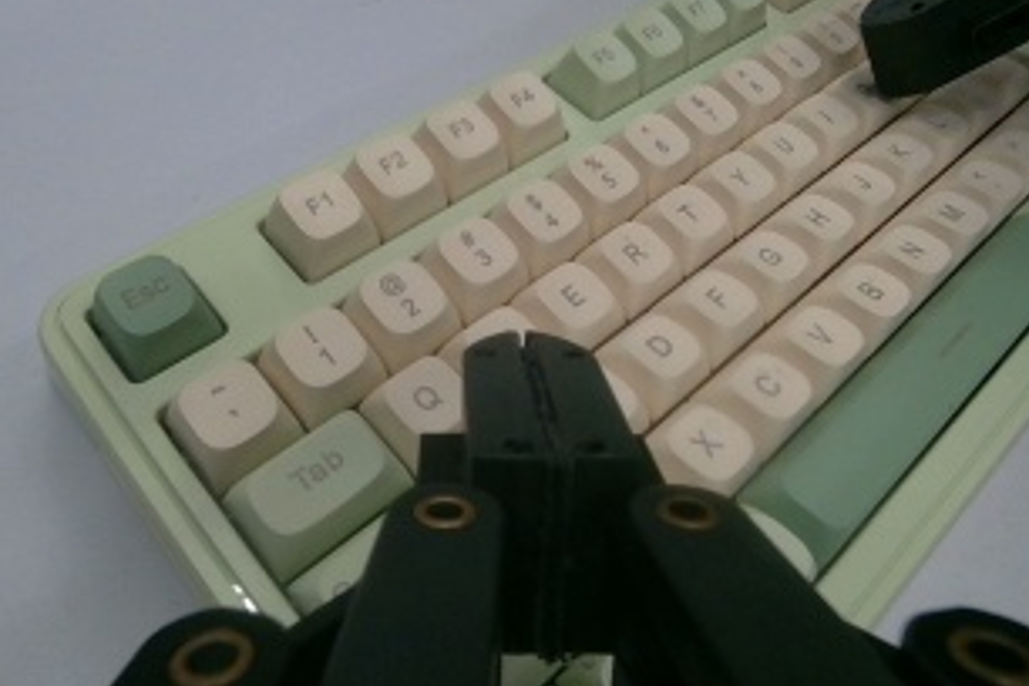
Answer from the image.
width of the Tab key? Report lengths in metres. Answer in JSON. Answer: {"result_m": 0.017}
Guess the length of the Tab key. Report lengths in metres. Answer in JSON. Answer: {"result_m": 0.026}
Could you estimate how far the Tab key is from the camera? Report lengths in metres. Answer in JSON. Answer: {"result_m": 0.119}
